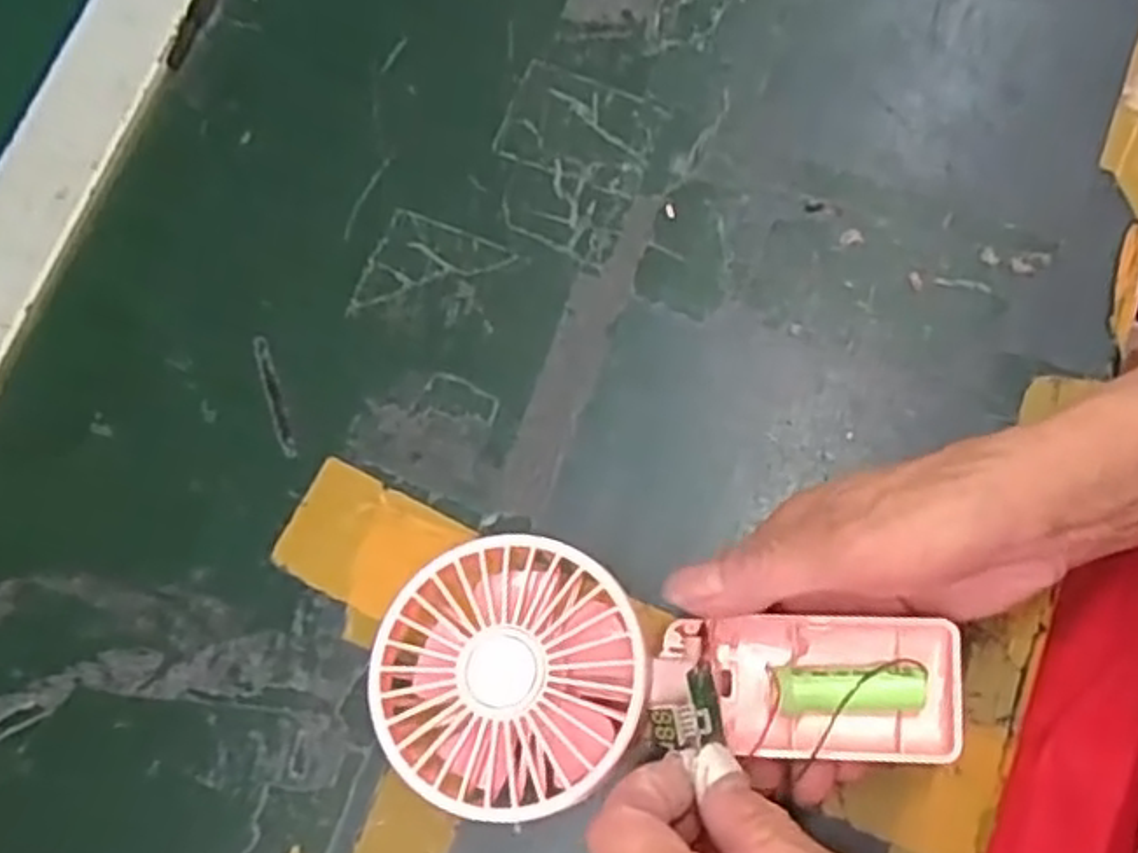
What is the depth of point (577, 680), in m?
0.304
